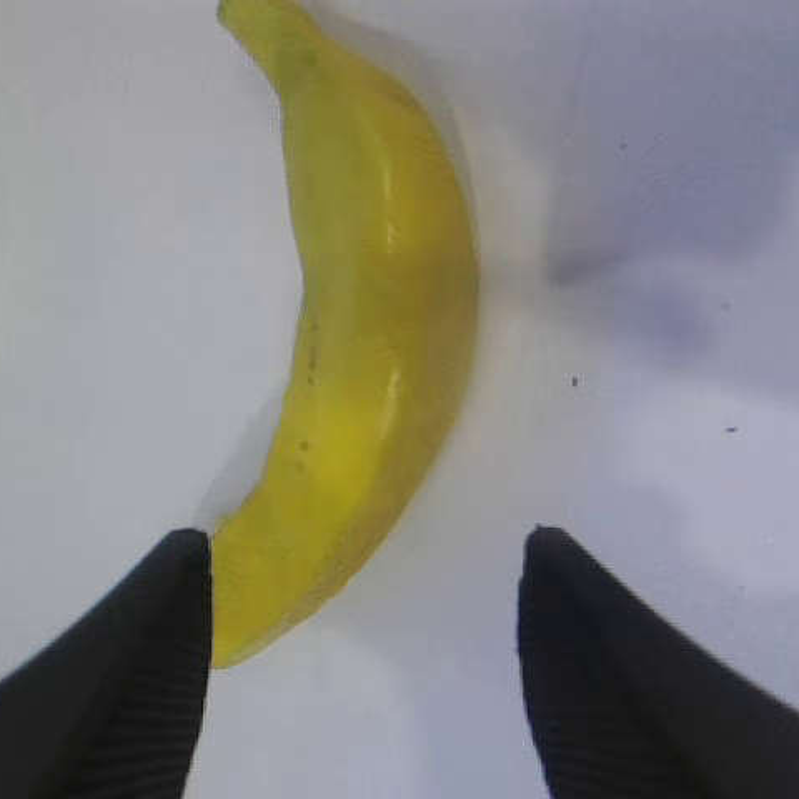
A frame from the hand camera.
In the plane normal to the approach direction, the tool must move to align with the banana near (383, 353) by 0 centimetres right and 2 centimetres up.
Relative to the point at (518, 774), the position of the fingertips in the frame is higher.
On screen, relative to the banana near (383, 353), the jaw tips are lower.
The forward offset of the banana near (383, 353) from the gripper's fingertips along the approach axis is 5 centimetres.
